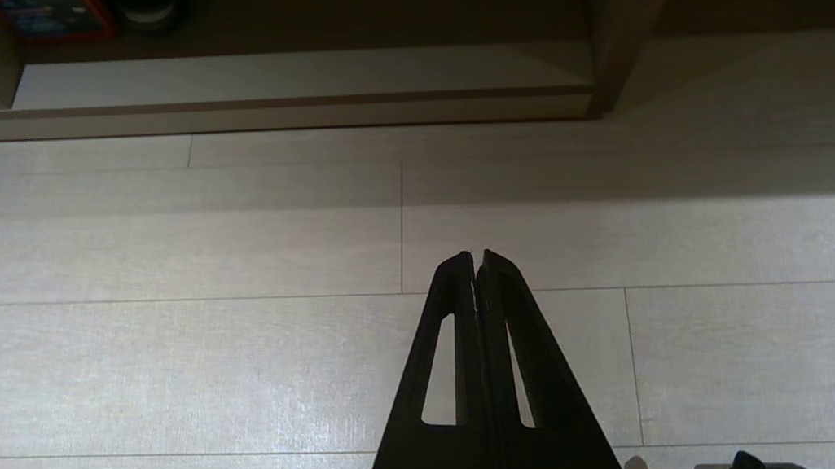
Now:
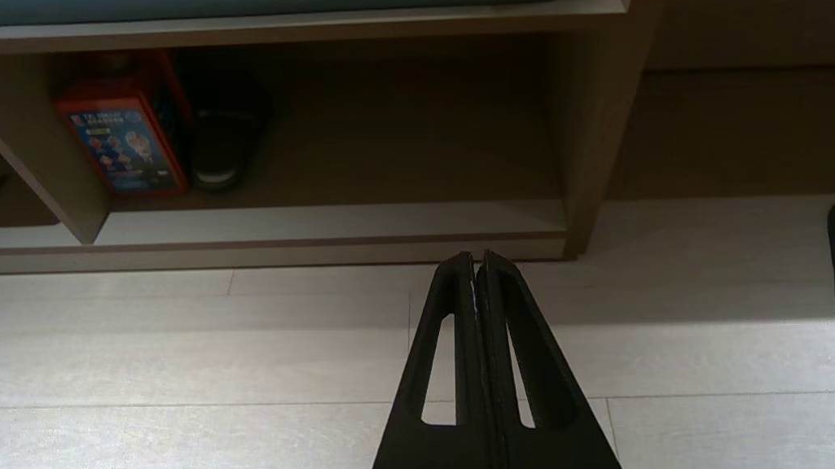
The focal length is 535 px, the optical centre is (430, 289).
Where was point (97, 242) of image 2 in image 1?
[17, 106]
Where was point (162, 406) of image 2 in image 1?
[130, 302]
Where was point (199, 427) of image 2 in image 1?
[174, 324]
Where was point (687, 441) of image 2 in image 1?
[709, 336]
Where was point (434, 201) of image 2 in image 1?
[430, 44]
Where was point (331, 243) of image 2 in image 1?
[304, 102]
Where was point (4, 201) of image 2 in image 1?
out of view
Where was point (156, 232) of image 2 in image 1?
[87, 91]
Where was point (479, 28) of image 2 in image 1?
out of view
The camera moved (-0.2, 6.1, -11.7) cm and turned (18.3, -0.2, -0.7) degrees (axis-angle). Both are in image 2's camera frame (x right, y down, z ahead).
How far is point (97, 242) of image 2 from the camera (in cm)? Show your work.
Match in image 1: (17, 106)
Lens distortion: small
Corrected for the turn = (17, 106) rotated by (-18.3, 0.2, 0.7) degrees = (44, 279)
Disparity in x = 44 - 97 = -53 px
Pixels from centre = 44 - 430 = -386 px
Depth = (focal length * move right - pixels from centre * move ahead) / disparity = (535 * (-0.2) - (-386) * (-11.7)) / (-53) = (-107 - 4516.2) / (-53) = -4623.2 / (-53) = 87.2 cm
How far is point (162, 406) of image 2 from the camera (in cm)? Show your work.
Match in image 1: (130, 302)
Lens distortion: small
Corrected for the turn = (130, 302) rotated by (-18.3, 0.2, 0.7) degrees = (113, 476)
Disparity in y = 476 - 406 = 70 px
Pixels from centre = 476 - 289 = 187 px
Depth = (focal length * move down - pixels from centre * move ahead) / disparity = (535 * 6.1 - 187 * (-11.7)) / 70 = (3263.5 - (-2187.9)) / 70 = 5451.4 / 70 = 77.9 cm
